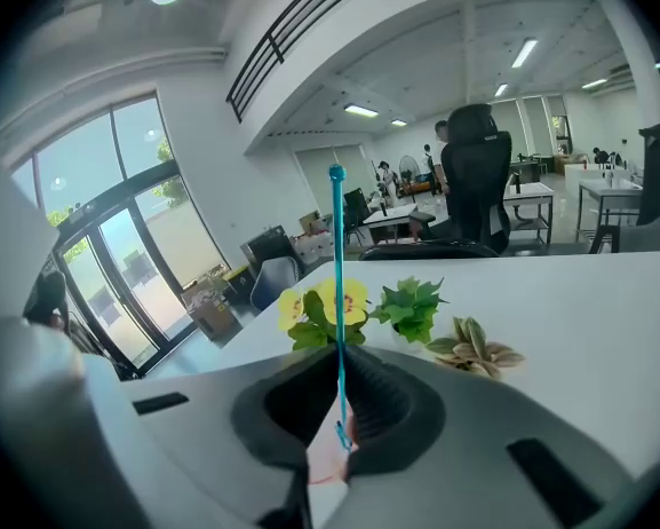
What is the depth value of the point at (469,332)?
~136 mm
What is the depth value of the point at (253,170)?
~2920 mm
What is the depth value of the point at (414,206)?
~1827 mm
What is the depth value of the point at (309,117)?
~2793 mm
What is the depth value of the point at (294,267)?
~677 mm
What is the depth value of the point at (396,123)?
~3696 mm
